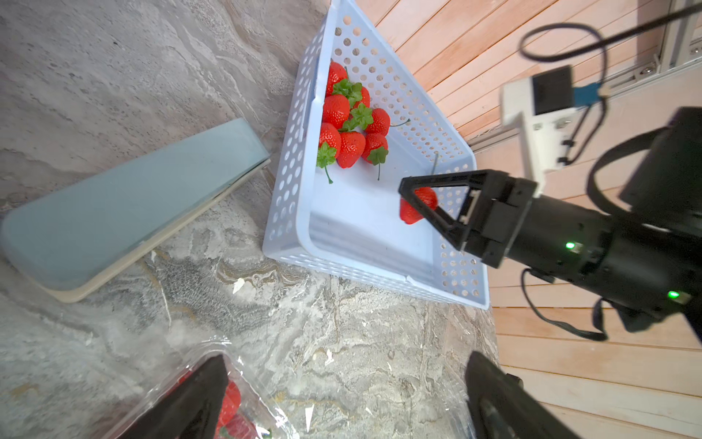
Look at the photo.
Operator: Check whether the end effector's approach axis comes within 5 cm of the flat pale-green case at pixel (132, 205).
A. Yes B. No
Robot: B. No
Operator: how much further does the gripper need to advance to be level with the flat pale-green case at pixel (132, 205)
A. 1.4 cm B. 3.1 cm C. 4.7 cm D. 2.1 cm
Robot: C. 4.7 cm
